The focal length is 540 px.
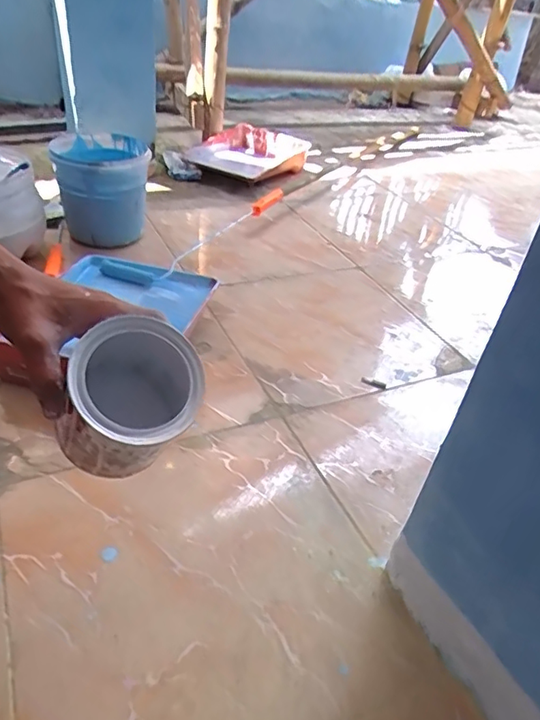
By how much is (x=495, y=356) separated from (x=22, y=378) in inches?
26.51

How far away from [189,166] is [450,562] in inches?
57.69

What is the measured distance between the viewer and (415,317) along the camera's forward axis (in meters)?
1.123

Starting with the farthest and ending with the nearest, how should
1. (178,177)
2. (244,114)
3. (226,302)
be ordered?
(244,114) → (178,177) → (226,302)

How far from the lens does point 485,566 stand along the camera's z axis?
503 millimetres

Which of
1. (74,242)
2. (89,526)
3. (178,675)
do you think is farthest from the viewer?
(74,242)

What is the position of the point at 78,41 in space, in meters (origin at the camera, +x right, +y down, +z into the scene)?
(-0.509, -0.845, 1.425)

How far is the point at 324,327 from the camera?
105.4 cm

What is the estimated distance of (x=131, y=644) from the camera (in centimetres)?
53.8

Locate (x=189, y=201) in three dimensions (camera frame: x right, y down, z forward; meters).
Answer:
(-0.223, -0.439, 1.487)

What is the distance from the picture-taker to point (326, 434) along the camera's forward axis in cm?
81.3

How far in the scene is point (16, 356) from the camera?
0.774 meters

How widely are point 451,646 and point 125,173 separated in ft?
3.388

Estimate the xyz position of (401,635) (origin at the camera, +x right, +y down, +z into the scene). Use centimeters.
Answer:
(14.4, 30.0, 58.5)

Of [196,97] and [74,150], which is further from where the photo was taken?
[196,97]

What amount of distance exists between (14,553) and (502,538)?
51.3cm

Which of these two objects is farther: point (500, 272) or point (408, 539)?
point (500, 272)

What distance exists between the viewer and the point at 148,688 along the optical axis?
0.509m

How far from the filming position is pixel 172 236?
1.316m

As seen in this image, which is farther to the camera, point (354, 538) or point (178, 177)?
point (178, 177)

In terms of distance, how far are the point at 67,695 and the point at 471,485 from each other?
422 millimetres

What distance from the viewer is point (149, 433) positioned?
40.5 centimetres

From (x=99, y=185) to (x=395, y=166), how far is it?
1243mm
